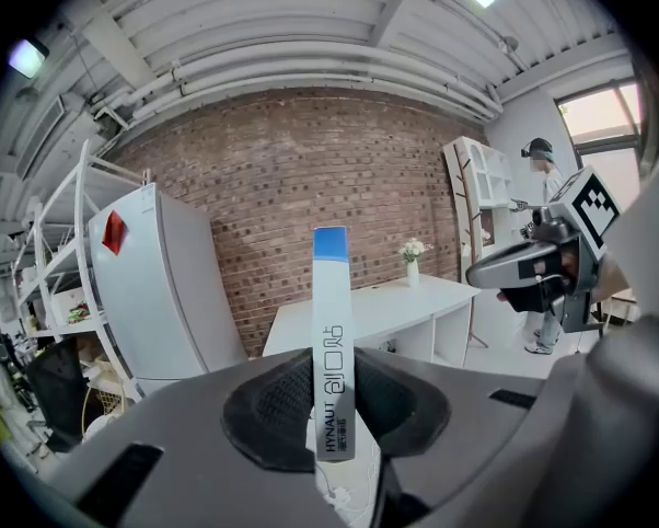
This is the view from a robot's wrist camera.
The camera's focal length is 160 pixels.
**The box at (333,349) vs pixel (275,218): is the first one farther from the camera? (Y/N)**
N

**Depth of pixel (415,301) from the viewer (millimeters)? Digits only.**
862

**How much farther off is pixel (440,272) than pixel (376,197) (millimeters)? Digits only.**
201

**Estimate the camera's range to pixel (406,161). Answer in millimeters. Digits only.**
1302

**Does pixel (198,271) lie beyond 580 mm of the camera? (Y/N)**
Y

